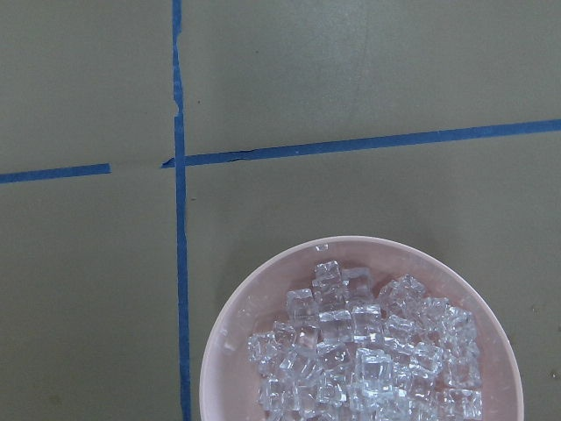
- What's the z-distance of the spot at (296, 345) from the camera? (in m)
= 0.326
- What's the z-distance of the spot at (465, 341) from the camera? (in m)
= 0.280
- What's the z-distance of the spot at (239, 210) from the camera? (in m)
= 0.382
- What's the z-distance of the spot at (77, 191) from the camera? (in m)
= 0.405
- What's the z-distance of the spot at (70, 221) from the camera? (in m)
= 0.403
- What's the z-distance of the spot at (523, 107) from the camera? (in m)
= 0.360
